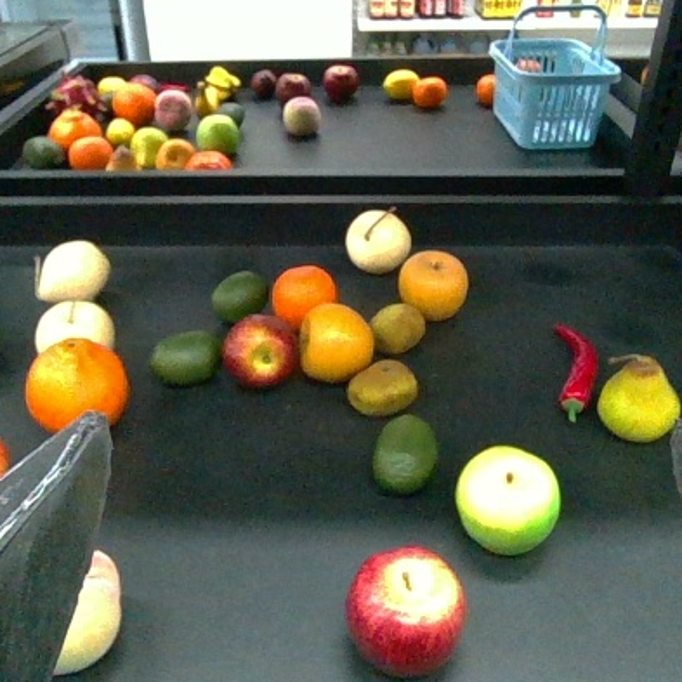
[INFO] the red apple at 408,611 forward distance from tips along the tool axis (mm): 209
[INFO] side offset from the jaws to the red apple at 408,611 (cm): right 4.3
